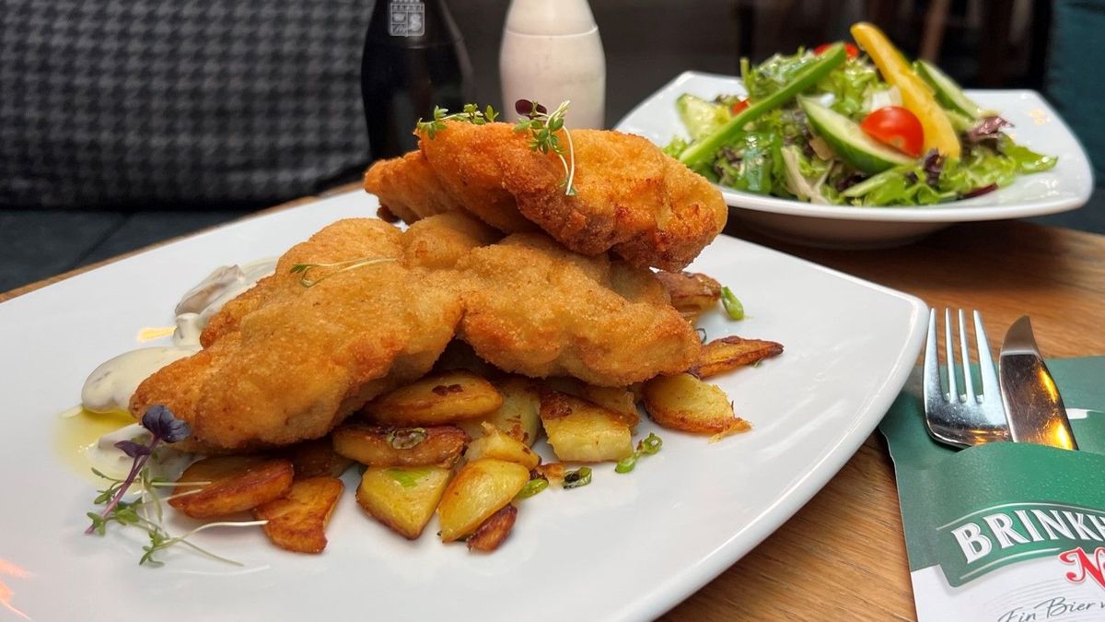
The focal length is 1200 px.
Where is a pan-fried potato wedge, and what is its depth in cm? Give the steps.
Pixel: (400, 444)
Edges: (333, 441), (463, 446)
Size in the image = sqrt((463 - 333)^2 + (446 - 441)^2) = 130 px
Physical size: about 3.5 cm
Depth = focal length * physical size / size in the image = 1200 * 3.5 / 130 = 32.3 cm
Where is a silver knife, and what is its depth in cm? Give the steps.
Pixel: (1031, 392)
Edges: (1010, 326), (1052, 446)
Size in the image = sqrt((1052 - 1010)^2 + (446 - 326)^2) = 127 px
Physical size: about 3.8 cm
Depth = focal length * physical size / size in the image = 1200 * 3.8 / 127 = 35.9 cm
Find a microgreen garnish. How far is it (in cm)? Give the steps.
Pixel: (148, 493)
Edges: (145, 411), (157, 563)
Size in the image = sqrt((157 - 145)^2 + (563 - 411)^2) = 152 px
Physical size: about 4.0 cm
Depth = focal length * physical size / size in the image = 1200 * 4.0 / 152 = 31.6 cm
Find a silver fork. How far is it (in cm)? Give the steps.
Pixel: (969, 404)
Edges: (947, 309), (972, 444)
Size in the image = sqrt((972 - 947)^2 + (444 - 309)^2) = 137 px
Physical size: about 4.1 cm
Depth = focal length * physical size / size in the image = 1200 * 4.1 / 137 = 35.9 cm
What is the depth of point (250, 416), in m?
0.315
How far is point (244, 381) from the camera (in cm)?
31.7
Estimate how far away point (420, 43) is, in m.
0.615
